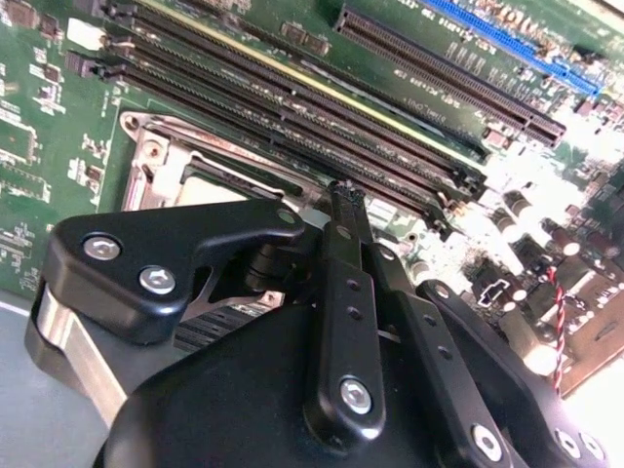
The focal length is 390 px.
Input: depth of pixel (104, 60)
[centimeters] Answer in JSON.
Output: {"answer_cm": 13}
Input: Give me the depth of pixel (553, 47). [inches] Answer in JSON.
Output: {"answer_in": 4}
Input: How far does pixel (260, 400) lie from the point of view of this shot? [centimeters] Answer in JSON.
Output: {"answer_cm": 6}
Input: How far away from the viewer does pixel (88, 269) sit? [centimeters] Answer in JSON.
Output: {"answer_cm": 7}
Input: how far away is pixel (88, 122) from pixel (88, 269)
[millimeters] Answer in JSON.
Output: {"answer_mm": 111}
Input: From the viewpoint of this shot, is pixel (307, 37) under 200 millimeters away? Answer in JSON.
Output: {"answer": true}
